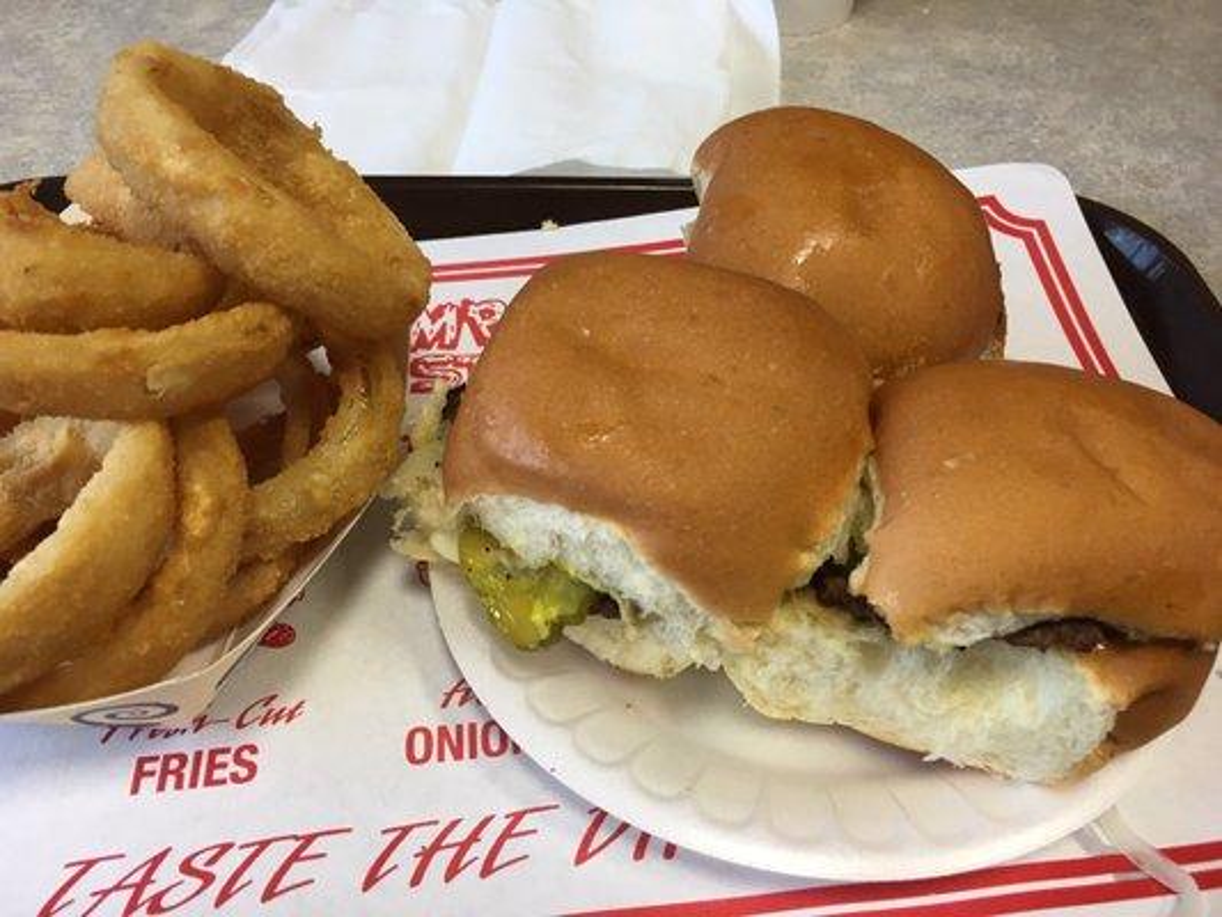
sensor-to-onion ring @ 260,191 distance ... 320 millimeters
depth to the slider burger @ 643,459 ... 311 millimeters
depth reading for the hamburger bun @ 968,691 ... 324 millimeters
